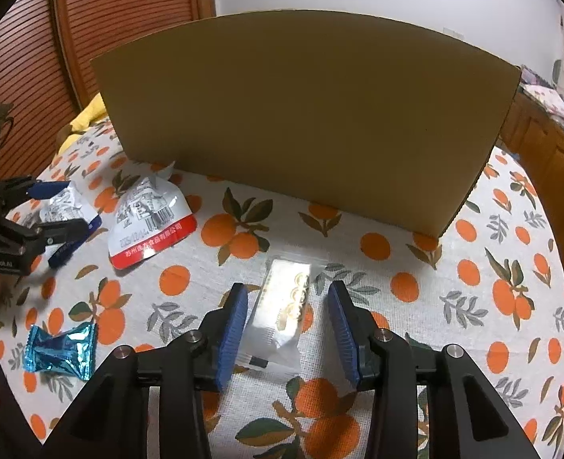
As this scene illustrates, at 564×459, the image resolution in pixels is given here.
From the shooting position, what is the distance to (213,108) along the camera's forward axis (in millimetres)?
134

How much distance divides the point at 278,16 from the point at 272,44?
15 millimetres

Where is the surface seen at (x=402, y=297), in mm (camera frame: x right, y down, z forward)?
(67, 38, 121)

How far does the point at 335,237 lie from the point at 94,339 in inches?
6.49

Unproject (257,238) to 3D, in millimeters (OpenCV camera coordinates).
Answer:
(-15, 5, 152)

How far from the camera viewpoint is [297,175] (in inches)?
6.01

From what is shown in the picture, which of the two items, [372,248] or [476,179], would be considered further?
[372,248]

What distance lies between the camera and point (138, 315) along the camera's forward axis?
119 millimetres

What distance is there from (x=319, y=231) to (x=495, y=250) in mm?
140

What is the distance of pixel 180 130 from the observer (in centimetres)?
15.9

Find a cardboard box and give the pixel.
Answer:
(307, 123)

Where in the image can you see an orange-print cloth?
[344, 246]

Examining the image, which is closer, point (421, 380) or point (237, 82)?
point (421, 380)

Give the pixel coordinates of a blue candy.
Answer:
[61,352]

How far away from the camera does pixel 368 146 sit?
0.381ft

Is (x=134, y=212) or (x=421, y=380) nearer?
(x=421, y=380)

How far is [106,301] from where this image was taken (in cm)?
12.3

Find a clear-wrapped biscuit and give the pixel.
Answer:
(283, 306)

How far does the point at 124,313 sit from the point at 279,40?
167mm

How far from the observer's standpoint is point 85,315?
11.6 cm

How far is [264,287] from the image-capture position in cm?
11.9
